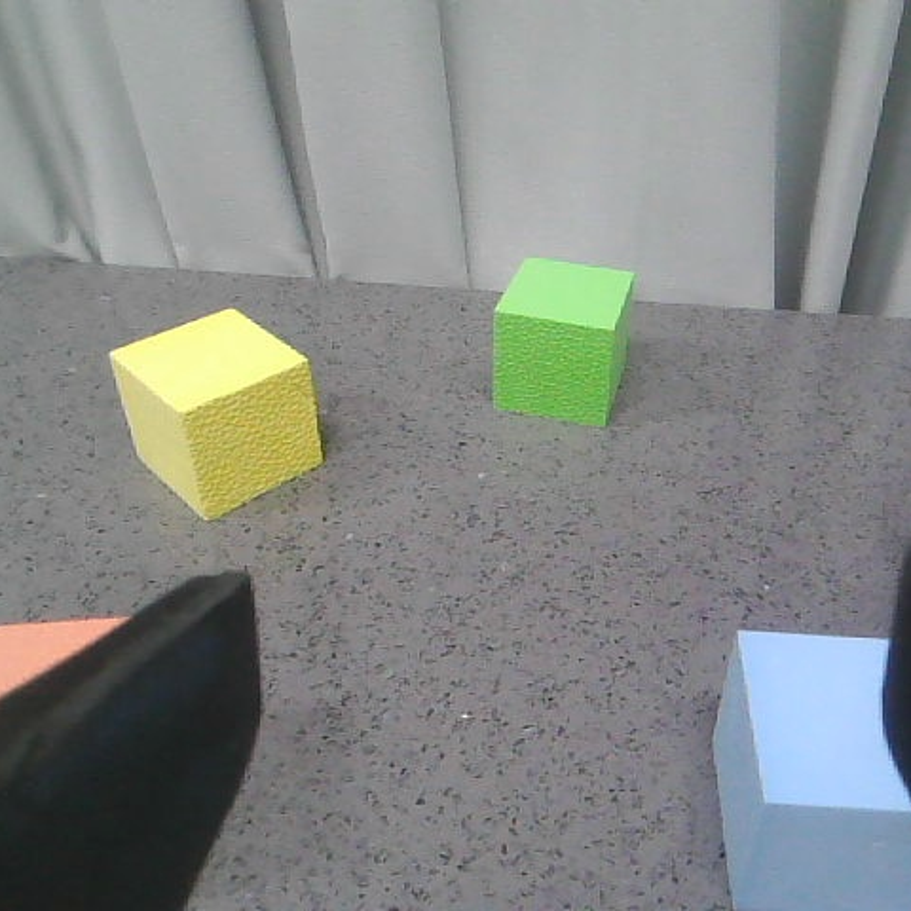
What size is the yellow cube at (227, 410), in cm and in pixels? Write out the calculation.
Physical size ≈ 8.8 cm
Edge pixels: (136, 444), (312, 380)
Size in the image = sqrt((312 - 136)^2 + (444 - 380)^2) = 187 px
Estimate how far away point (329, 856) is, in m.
0.29
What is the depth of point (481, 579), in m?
0.39
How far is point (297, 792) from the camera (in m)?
0.31
